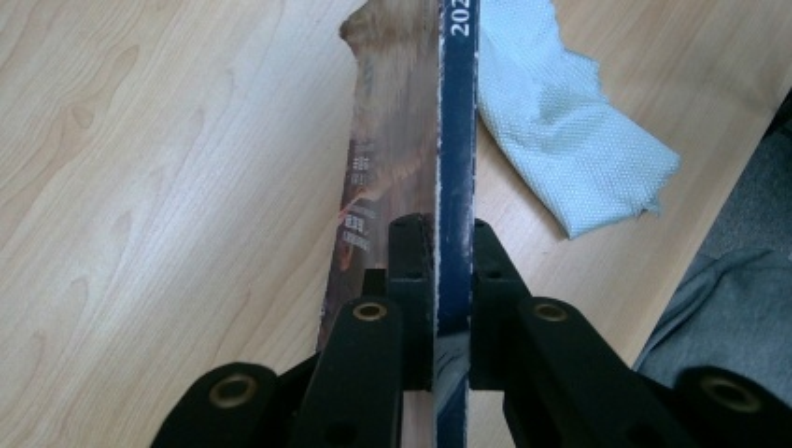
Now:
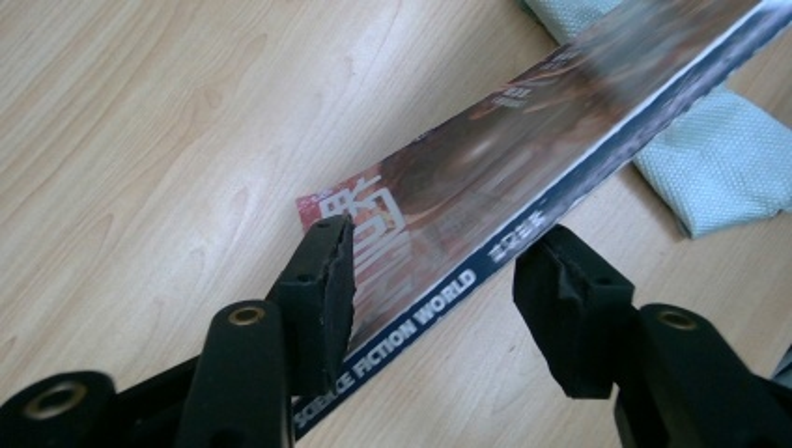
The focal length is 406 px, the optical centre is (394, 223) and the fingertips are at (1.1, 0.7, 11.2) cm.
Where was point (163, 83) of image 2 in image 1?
[22, 101]
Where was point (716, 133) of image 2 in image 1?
[588, 140]
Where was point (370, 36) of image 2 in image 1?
[252, 47]
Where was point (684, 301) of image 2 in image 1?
[565, 295]
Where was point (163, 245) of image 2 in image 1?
[39, 277]
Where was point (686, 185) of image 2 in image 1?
[562, 191]
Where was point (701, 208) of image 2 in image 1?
[575, 211]
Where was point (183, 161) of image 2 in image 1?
[55, 186]
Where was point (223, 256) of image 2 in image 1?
[108, 284]
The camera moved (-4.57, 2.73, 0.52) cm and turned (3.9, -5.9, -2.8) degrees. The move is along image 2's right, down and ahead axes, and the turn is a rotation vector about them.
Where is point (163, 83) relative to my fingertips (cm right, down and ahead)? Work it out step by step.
Same point in image 1: (22, 101)
Lens distortion: small
Corrected for the turn = (22, 101) rotated by (-3.9, 5.9, 2.8) degrees = (103, 124)
Shift in x = 103 − 163 = -60 px
Pixels from centre = 103 − 394 = -291 px
Depth = (focal length × move right − pixels from centre × move ahead) ÷ shift = (406 × (-4.57) − (-291) × 0.52) ÷ (-60) = (-1855.42 − (-151.32)) ÷ (-60) = -1704.1 ÷ (-60) = 28.4 cm
Right of the camera ≈ -16.3 cm
Down from the camera ≈ -10.0 cm
From the fingertips = (right, down, depth) − fingertips = (-16.3, -10.0, 28.4) − (1.1, 0.7, 11.2) = (-17.4, -10.7, 17.2) cm
Would the fingertips close on that exact spot? no
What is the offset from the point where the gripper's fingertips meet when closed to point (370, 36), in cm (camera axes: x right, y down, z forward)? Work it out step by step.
Same point in image 1: (252, 47)
Lens distortion: small
Corrected for the turn = (252, 47) rotated by (-3.9, 5.9, 2.8) degrees = (308, 78)
Shift in x = 308 − 370 = -62 px
Pixels from centre = 308 − 394 = -86 px
Depth = (focal length × move right − pixels from centre × move ahead) ÷ shift = (406 × (-4.57) − (-86) × 0.52) ÷ (-62) = (-1855.42 − (-44.72)) ÷ (-62) = -1810.7 ÷ (-62) = 29.2 cm
Right of the camera ≈ -1.7 cm
Down from the camera ≈ -13.6 cm
From the fingertips = (right, down, depth) − fingertips = (-1.7, -13.6, 29.2) − (1.1, 0.7, 11.2) = (-2.8, -14.3, 18.0) cm
Would the fingertips close on that exact spot? no
